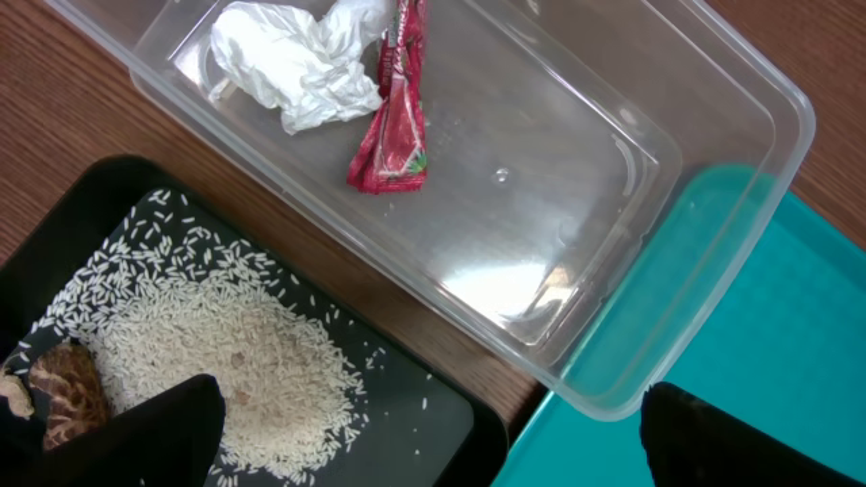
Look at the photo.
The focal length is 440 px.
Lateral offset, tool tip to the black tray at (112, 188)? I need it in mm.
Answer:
left: 177 millimetres
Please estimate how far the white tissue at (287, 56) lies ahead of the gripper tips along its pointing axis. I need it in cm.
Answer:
16.9 centimetres
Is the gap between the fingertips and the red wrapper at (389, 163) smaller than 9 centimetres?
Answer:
no
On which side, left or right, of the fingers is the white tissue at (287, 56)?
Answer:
left
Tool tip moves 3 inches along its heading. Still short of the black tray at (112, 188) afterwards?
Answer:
yes
